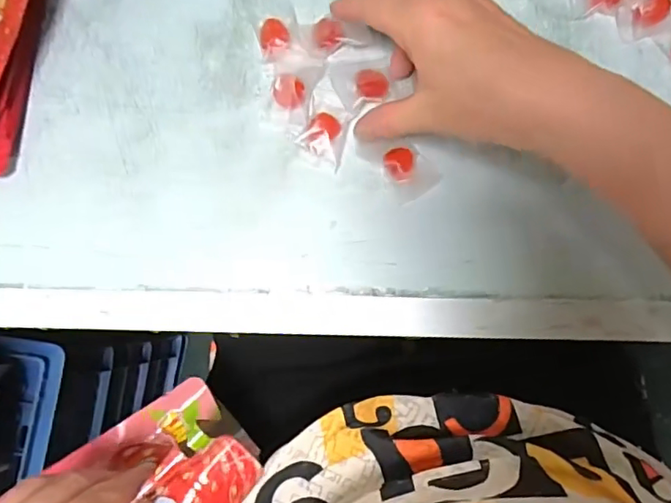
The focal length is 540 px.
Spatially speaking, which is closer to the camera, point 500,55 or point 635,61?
point 500,55

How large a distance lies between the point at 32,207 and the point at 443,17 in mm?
280

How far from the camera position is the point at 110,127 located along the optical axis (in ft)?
1.188

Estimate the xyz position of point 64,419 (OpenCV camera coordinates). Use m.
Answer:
(-0.298, 0.184, 0.604)

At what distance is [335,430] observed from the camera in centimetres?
31.3

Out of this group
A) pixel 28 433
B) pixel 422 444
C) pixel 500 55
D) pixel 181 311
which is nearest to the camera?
pixel 500 55

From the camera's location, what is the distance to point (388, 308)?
0.340m

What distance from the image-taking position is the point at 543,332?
346 millimetres

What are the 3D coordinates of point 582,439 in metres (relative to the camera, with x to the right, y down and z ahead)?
(0.135, 0.102, 0.290)

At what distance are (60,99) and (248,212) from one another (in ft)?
0.485

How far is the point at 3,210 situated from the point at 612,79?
364mm

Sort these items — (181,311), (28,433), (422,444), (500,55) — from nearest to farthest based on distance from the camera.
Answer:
1. (500,55)
2. (422,444)
3. (181,311)
4. (28,433)

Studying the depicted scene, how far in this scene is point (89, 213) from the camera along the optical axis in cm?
35.6

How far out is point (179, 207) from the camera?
1.161 ft

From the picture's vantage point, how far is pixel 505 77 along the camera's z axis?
25.5 centimetres

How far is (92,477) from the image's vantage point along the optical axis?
0.285 m

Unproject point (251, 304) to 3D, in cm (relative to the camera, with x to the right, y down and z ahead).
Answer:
(-5.3, 3.3, 34.2)

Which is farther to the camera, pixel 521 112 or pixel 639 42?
pixel 639 42

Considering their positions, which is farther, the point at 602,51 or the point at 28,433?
the point at 28,433

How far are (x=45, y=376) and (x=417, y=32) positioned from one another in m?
0.523

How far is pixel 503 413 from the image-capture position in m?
0.303

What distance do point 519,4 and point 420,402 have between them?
27.1 cm

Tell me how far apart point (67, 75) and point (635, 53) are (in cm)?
38.2
